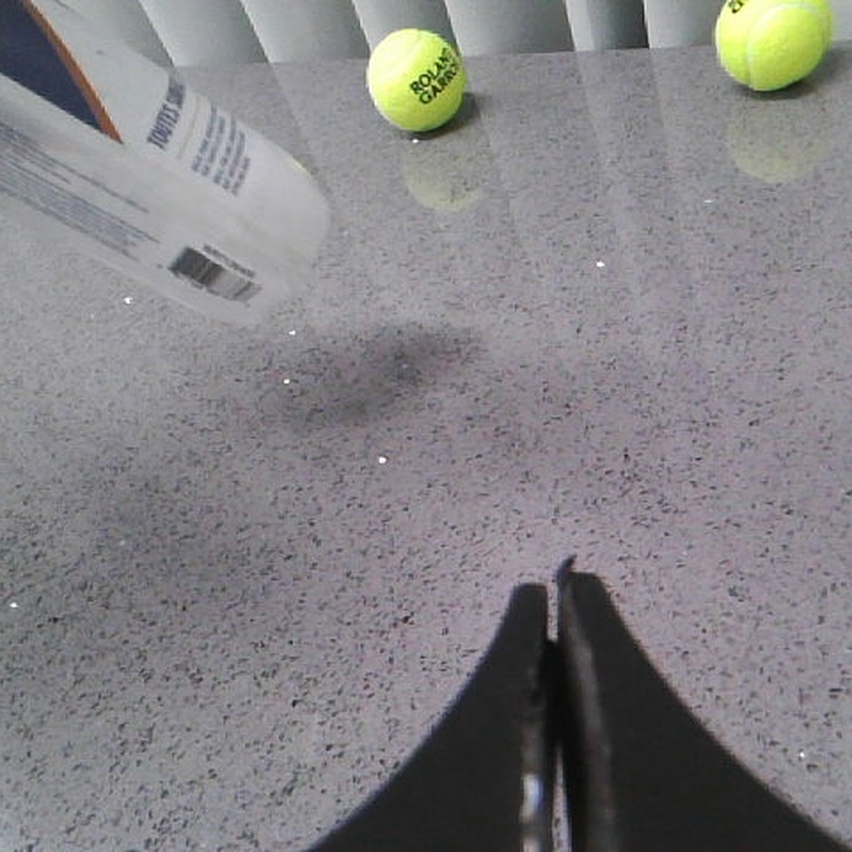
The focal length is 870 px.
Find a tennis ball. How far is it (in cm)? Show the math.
Position in the image: (416, 75)
Edges: (368, 79), (464, 79)
Size in the image = 464 − 368 = 96 px
Real size ≈ 6.5 cm
Depth = focal length × real size ÷ size in the image = 870 × 6.5 ÷ 96 = 58.9 cm
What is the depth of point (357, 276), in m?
0.50
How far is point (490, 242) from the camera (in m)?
0.49
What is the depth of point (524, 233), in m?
0.48
